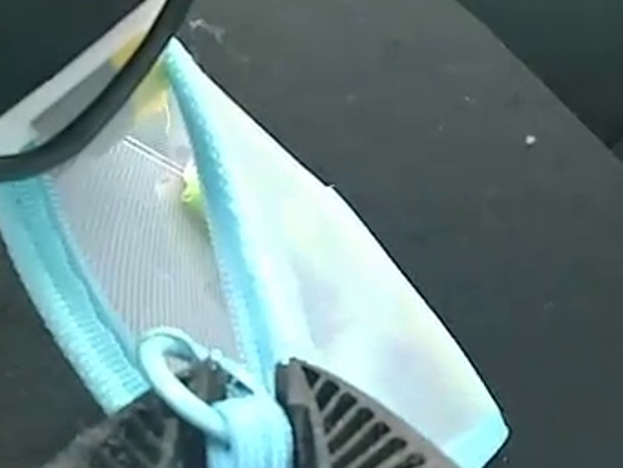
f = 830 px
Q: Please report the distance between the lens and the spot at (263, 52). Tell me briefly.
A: The camera sees the spot at (263, 52) at a depth of 42.2 centimeters.
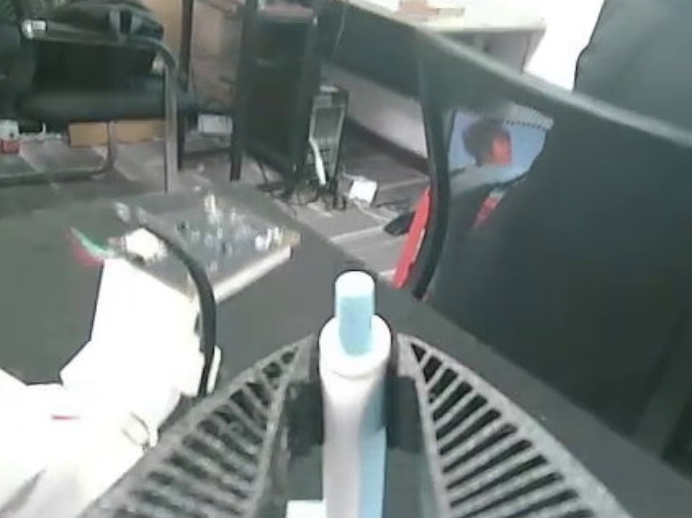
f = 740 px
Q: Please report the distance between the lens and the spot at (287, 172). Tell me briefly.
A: The camera sees the spot at (287, 172) at a depth of 250.5 centimeters.
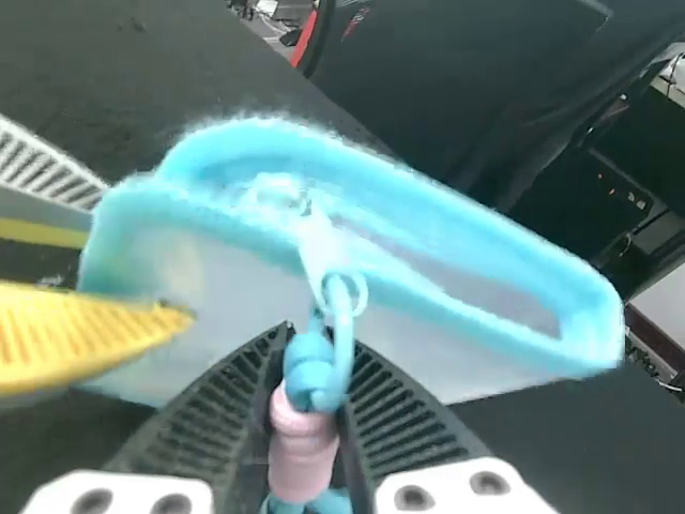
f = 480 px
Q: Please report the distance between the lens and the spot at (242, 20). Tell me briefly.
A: The camera sees the spot at (242, 20) at a depth of 56.7 centimeters.
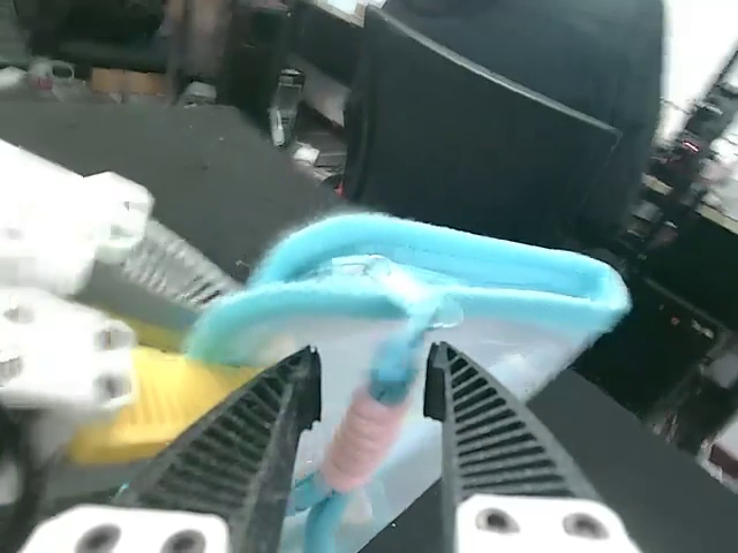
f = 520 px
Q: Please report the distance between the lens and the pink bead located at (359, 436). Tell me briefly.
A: The camera sees the pink bead located at (359, 436) at a depth of 14.7 centimeters.
